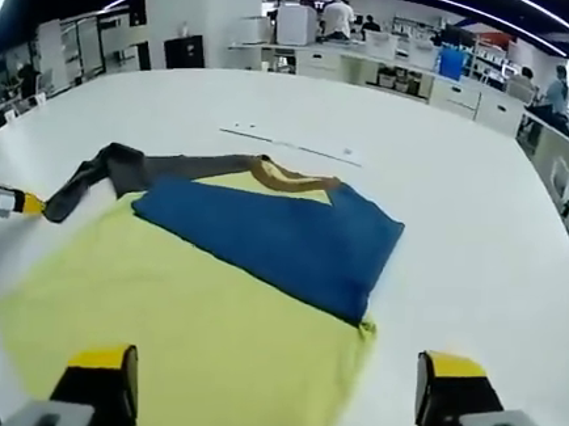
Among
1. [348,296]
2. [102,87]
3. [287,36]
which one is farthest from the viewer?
[287,36]

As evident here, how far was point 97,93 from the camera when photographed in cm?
97.0

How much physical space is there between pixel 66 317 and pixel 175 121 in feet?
1.65

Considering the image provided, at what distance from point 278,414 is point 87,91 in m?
1.60

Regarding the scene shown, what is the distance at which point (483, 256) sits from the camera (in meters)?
0.28

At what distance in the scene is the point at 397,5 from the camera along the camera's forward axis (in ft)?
15.18

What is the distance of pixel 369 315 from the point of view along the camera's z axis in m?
0.22

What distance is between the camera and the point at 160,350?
18.7 centimetres

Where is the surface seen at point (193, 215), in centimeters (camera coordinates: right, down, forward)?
(-10.6, 0.3, 31.2)

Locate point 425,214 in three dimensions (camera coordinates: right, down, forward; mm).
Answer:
(191, 0, 340)

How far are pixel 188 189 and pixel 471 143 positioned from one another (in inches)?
26.16

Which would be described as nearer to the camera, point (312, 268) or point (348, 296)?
point (348, 296)

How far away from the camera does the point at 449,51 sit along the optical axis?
1642 mm

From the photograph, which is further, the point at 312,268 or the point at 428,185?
the point at 428,185

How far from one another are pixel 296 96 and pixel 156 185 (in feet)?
1.73

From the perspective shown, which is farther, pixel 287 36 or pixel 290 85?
pixel 287 36

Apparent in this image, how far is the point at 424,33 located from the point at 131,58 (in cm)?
680.3

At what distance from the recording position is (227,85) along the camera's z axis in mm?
846

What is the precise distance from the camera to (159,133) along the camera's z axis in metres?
0.53

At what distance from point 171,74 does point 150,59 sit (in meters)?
2.24

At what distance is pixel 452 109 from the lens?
68.34 inches

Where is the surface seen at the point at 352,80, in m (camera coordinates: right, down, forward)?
(0.667, -1.295, 2.431)

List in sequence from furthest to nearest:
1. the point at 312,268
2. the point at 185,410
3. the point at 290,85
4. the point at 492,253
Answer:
the point at 290,85
the point at 492,253
the point at 312,268
the point at 185,410
